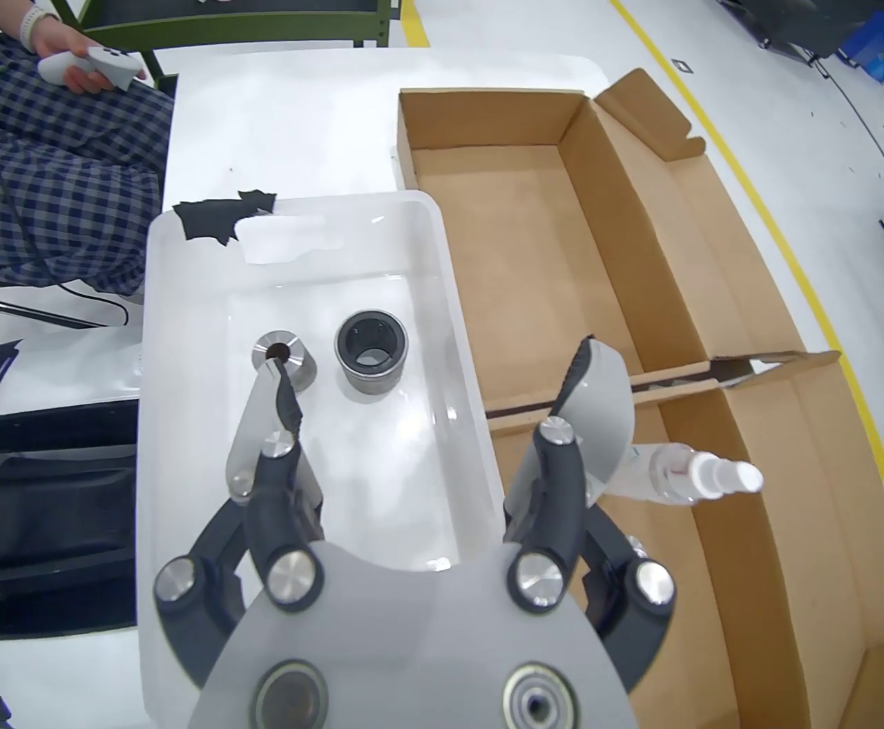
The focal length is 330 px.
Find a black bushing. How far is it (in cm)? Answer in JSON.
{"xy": [371, 345], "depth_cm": 26.8}
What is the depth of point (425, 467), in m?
0.280
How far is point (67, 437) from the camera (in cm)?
50.2
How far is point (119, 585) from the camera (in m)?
0.453
